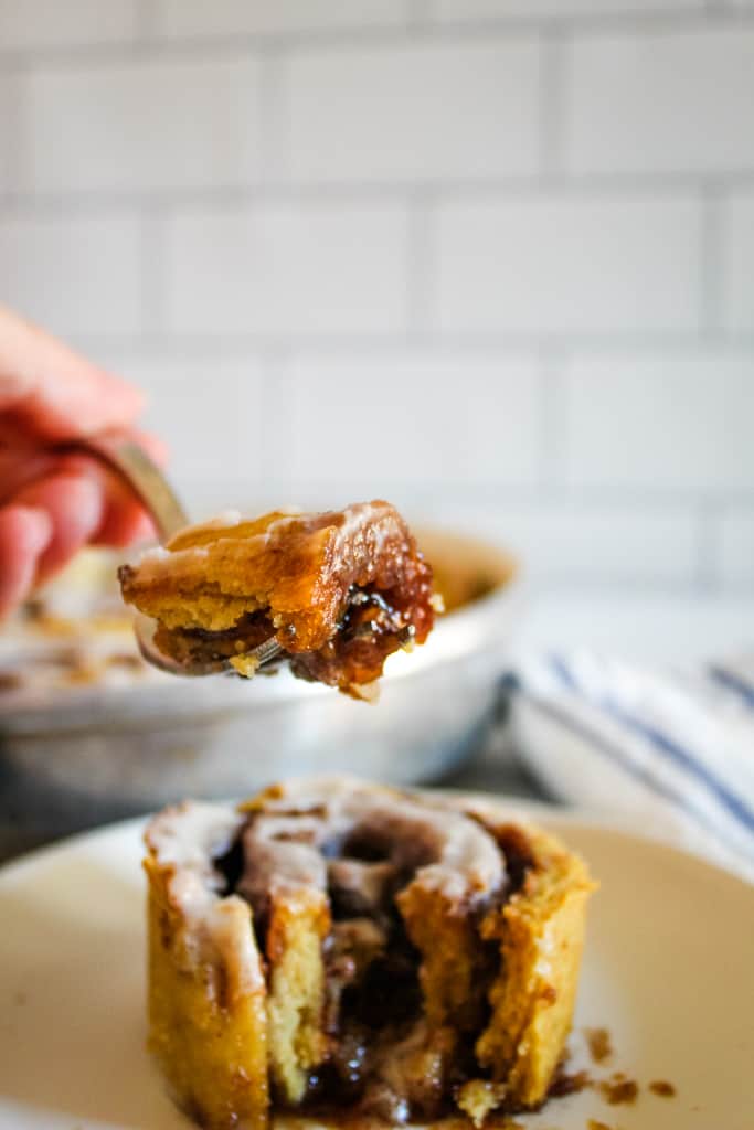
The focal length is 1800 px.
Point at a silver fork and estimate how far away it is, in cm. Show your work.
Pixel: (167, 526)
Opposite edges: (114, 436), (214, 673)
Apparent span = √((214 - 114)² + (673 - 436)²) = 257 px
True span ≈ 4.5 cm
Depth = focal length · true span / apparent span = 1800 · 4.5 / 257 = 31.5 cm
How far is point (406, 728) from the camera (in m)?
0.35
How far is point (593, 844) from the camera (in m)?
0.32
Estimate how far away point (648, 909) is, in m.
0.30
